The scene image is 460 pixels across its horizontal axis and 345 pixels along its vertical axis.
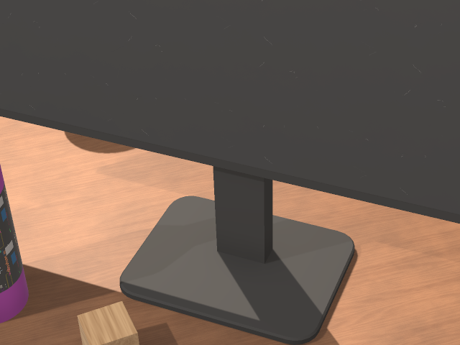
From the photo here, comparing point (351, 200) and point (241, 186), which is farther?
point (351, 200)

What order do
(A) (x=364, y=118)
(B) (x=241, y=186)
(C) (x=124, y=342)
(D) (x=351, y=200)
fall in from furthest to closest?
(D) (x=351, y=200) → (B) (x=241, y=186) → (C) (x=124, y=342) → (A) (x=364, y=118)

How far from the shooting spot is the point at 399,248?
41.76 inches

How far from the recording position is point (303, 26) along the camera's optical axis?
0.83m

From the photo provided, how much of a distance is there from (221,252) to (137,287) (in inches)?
3.95

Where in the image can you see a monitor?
(256, 126)

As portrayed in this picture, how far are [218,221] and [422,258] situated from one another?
22.5cm

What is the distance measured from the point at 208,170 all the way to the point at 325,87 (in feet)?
1.15

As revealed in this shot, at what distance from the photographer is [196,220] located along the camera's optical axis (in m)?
1.09

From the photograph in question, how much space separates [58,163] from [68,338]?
0.29 meters

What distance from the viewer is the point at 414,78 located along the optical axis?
2.670 feet

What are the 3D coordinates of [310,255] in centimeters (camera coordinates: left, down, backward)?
(-8.7, 8.9, -104.1)

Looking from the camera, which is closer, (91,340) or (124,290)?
(91,340)

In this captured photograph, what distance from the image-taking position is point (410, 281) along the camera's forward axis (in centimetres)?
102.0

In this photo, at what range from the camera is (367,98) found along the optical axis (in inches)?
33.22

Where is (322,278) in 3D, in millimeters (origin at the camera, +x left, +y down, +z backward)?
(-97, 111, -1013)

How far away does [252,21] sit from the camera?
33.20 inches

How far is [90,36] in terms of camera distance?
925 mm
